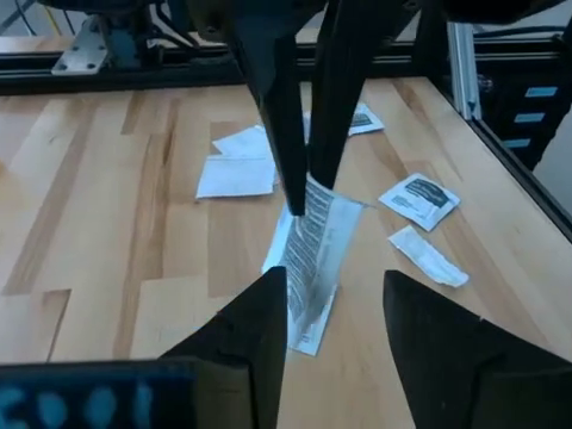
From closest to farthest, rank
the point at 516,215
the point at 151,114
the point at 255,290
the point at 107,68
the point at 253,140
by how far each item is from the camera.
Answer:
the point at 255,290, the point at 516,215, the point at 253,140, the point at 151,114, the point at 107,68

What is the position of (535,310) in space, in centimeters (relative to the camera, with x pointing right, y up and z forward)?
(16.3, -6.3, 24.1)

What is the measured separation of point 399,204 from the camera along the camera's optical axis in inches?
12.30

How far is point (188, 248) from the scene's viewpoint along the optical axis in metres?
0.28

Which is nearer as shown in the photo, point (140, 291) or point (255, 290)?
point (255, 290)

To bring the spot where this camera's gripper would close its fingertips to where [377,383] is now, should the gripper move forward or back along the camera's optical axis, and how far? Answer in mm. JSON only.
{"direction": "forward", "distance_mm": 102}

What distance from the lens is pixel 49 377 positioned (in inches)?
1.43

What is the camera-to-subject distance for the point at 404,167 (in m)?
0.35

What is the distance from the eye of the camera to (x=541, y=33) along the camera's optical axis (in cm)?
53.2

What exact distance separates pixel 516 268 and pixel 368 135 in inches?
7.45

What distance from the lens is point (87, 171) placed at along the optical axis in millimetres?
347

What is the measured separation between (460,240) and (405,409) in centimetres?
13.9

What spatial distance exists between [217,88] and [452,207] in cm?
29.9

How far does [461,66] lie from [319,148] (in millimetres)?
387

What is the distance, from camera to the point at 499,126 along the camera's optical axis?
1.773ft

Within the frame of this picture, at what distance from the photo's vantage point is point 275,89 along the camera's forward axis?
0.11 metres

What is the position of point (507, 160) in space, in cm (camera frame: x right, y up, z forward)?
(21.2, 5.2, 35.9)

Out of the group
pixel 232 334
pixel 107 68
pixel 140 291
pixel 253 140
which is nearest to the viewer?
pixel 232 334

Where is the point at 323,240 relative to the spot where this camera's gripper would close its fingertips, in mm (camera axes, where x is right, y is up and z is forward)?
(-5, 13, -6)

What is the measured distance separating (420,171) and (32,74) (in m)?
0.43

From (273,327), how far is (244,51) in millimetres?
75

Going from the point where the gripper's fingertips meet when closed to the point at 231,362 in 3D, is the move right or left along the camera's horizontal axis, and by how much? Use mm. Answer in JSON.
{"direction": "left", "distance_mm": 24}

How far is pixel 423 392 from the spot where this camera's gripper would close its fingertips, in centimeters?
3.7

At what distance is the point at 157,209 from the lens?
312mm

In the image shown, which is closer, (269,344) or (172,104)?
(269,344)

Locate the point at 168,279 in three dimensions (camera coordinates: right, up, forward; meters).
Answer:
(-0.078, -0.044, 0.262)

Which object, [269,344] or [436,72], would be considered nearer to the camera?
[269,344]
